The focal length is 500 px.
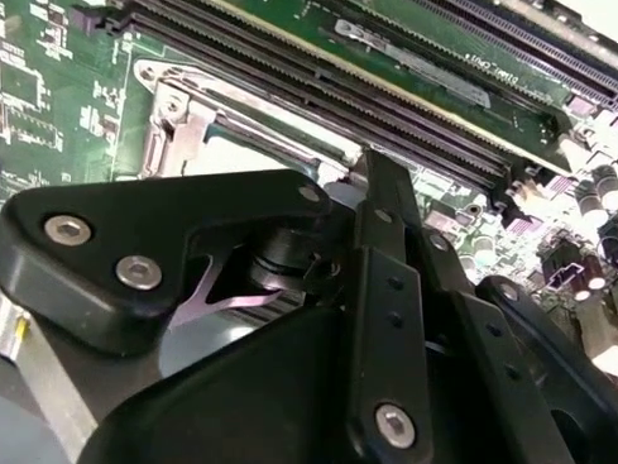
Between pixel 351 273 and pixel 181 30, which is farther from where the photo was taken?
pixel 181 30

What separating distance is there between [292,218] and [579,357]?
69mm

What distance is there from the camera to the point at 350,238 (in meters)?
0.115

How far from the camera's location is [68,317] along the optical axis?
0.073m

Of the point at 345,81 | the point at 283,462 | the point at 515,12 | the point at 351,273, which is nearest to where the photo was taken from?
the point at 283,462

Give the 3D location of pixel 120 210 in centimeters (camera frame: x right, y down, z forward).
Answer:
(-3.1, -0.4, 8.5)

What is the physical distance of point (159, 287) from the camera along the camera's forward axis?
0.075m

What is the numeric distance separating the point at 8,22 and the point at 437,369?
7.03 inches

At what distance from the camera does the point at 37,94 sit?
0.191m

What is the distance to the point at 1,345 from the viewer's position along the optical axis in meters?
0.083

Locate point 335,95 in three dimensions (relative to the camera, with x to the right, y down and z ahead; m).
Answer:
(0.009, -0.045, 0.165)

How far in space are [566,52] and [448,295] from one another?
8.0 centimetres

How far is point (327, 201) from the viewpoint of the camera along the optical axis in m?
0.118

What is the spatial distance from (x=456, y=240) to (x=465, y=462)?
13.1 centimetres

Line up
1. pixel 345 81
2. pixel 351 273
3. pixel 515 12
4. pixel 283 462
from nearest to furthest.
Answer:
pixel 283 462, pixel 351 273, pixel 515 12, pixel 345 81

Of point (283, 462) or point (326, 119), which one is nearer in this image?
point (283, 462)

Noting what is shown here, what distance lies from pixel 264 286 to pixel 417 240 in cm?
3.9

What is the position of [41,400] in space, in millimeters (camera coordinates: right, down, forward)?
(-40, 25, 78)

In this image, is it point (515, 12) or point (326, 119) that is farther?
point (326, 119)

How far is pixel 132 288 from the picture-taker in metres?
0.073

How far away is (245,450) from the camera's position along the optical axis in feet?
0.205

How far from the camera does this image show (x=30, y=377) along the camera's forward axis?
0.260 feet
